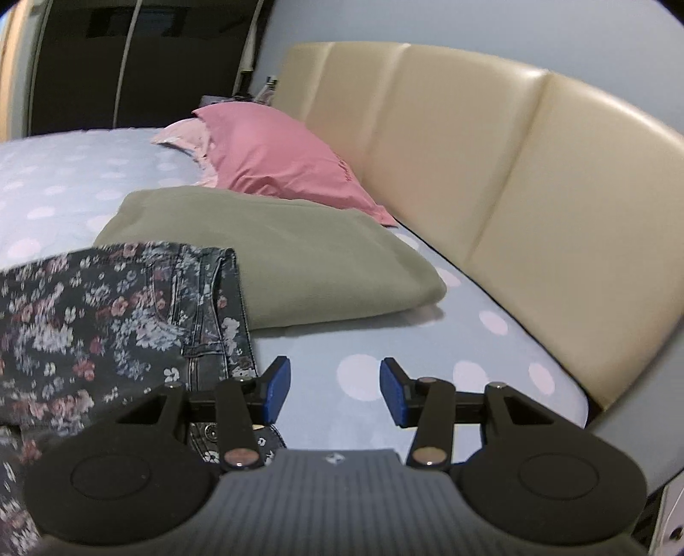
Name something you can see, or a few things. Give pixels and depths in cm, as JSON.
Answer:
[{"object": "pink pillow", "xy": [277, 158], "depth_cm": 69.6}, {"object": "folded olive blanket", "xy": [277, 252], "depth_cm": 42.1}, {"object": "cream headboard", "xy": [490, 172], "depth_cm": 62.0}]

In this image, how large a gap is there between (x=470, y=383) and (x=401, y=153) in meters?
0.669

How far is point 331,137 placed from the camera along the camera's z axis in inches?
43.43

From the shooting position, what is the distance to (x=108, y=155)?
79.2 cm

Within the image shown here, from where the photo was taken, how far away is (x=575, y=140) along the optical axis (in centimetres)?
43.7

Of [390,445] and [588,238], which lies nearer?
[390,445]

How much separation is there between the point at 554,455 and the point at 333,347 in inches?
14.36

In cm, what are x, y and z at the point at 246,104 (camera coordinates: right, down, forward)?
(-30.2, -60.5, 91.7)

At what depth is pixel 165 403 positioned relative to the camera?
0.235 ft

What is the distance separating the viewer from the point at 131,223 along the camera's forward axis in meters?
0.395

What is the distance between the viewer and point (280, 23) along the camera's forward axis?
1.708m

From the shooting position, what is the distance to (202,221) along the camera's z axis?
42.2 centimetres

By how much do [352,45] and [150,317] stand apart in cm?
118.6

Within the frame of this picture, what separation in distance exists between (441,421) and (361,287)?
0.359 m

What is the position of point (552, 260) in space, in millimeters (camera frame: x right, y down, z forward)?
(429, -46, 519)

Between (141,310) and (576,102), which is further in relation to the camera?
(576,102)

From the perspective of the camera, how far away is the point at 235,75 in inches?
79.99

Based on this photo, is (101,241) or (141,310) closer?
(141,310)
